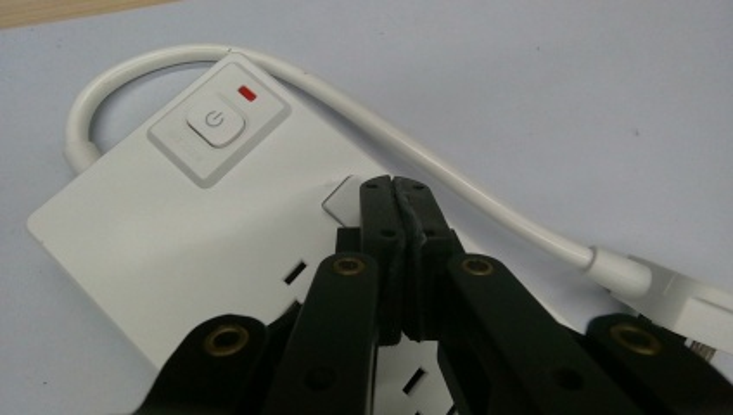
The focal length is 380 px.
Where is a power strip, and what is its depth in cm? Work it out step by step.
Location: (187, 230)
Opposite edges: (105, 312), (322, 119)
Apparent size = sqrt((322 - 105)^2 + (312 - 119)^2) = 290 px
True size: about 8.4 cm
Distance from the camera = focal length * true size / apparent size = 380 * 8.4 / 290 = 11.0 cm
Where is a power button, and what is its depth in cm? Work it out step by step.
Location: (215, 120)
Opposite edges: (201, 134), (230, 105)
Apparent size = sqrt((230 - 201)^2 + (134 - 105)^2) = 41 px
True size: about 1.3 cm
Distance from the camera = focal length * true size / apparent size = 380 * 1.3 / 41 = 12.0 cm
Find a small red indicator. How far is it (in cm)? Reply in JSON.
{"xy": [246, 90], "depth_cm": 12.2}
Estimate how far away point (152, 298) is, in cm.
10.3
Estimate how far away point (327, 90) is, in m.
0.144
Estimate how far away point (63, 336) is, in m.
0.121
